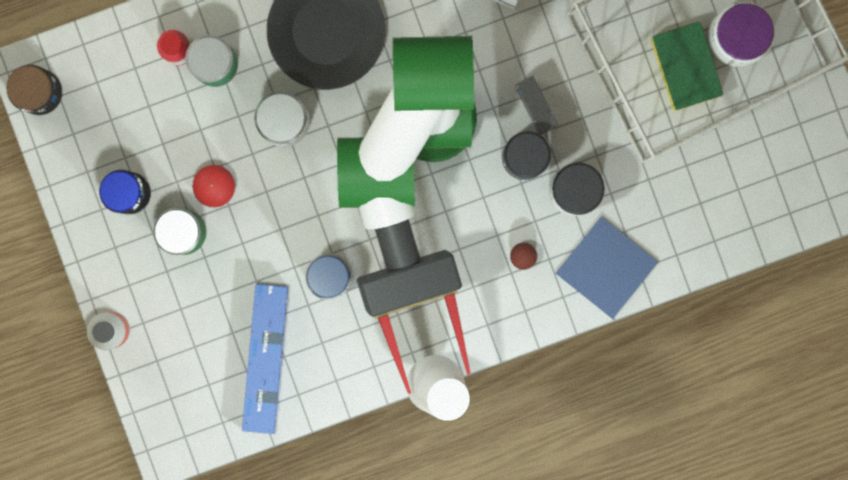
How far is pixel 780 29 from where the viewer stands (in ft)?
13.16

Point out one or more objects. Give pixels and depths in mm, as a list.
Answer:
- bottle [173, 47]: 3892 mm

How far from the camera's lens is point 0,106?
4.82m

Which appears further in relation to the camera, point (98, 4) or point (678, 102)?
point (98, 4)

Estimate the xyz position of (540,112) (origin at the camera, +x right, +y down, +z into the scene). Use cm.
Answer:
(16.5, -18.0, 393.7)

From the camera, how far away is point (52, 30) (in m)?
4.01

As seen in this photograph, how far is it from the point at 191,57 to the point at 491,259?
1.714ft

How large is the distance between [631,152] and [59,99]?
0.82 m

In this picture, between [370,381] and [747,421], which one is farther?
[747,421]

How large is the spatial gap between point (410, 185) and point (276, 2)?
398 mm

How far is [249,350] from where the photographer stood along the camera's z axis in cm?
397.5

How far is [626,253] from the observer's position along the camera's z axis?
4.00 meters

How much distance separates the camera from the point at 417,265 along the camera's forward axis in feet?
12.51

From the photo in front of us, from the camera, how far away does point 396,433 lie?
481.3 cm

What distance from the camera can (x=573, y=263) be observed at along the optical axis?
4.00 metres

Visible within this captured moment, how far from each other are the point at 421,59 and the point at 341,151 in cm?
24.6

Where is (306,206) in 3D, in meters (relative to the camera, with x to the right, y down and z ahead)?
(-0.169, -0.048, 4.010)

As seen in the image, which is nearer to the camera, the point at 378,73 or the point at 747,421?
the point at 378,73
